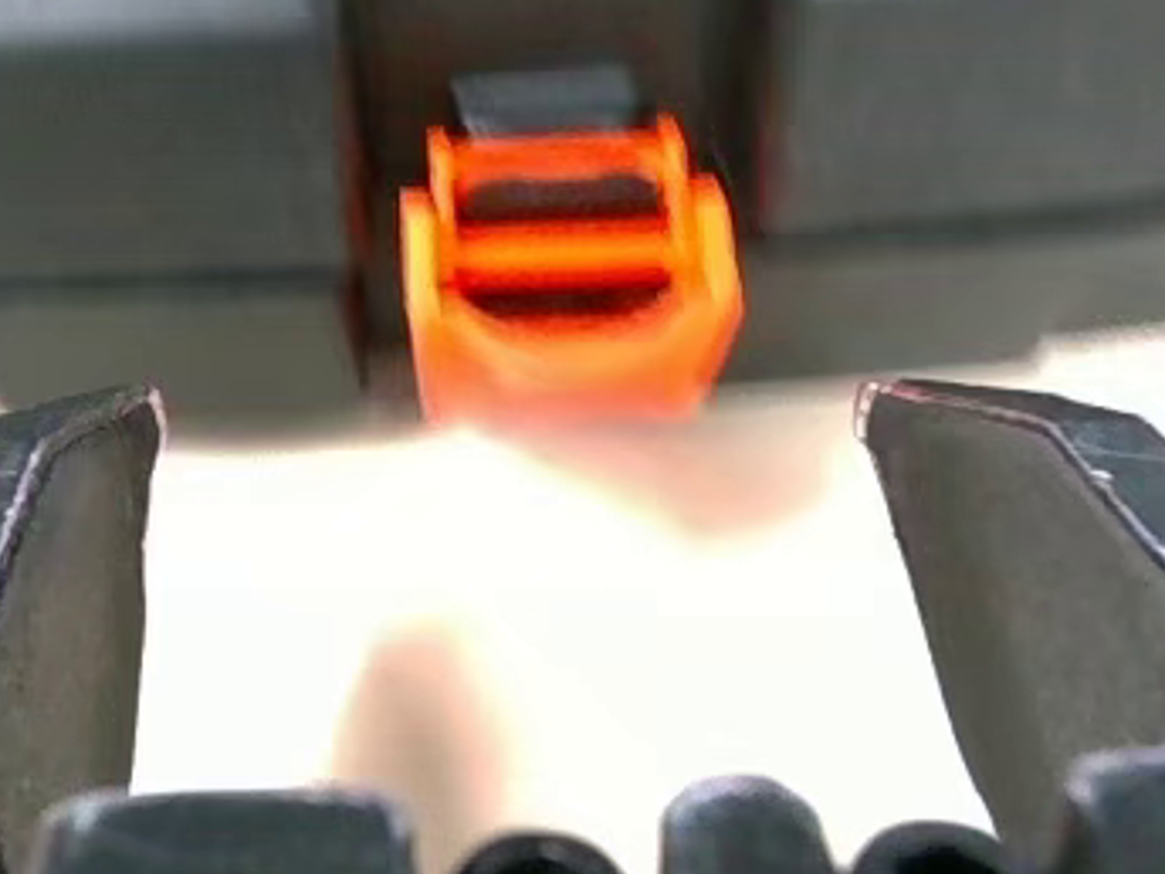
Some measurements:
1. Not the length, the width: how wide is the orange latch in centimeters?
3.0
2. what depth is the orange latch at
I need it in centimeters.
12.6
